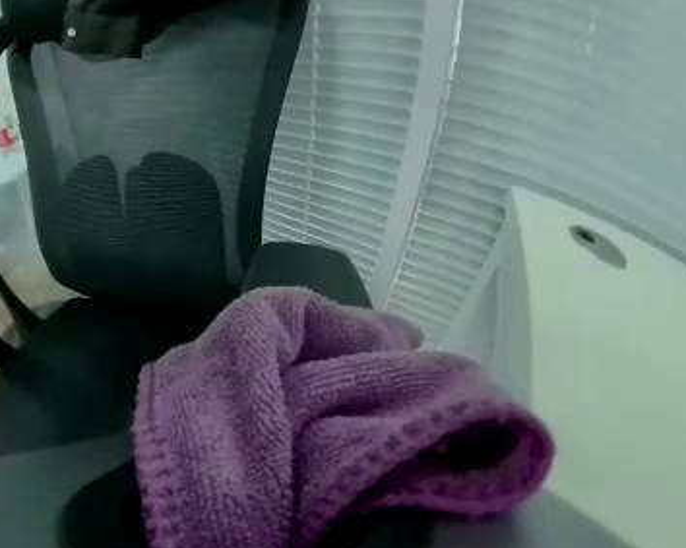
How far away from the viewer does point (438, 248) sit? Approximately 47 centimeters.
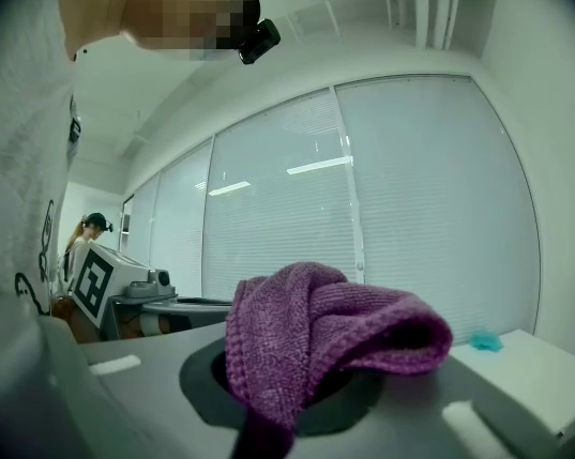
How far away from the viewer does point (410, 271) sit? Approximately 62 centimeters.
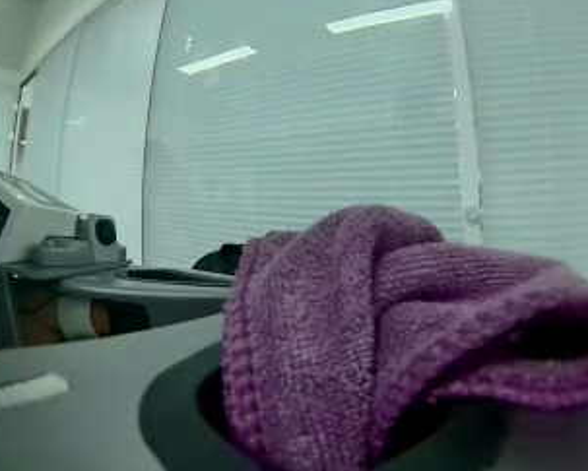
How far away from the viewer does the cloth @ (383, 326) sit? Approximately 7 centimeters.
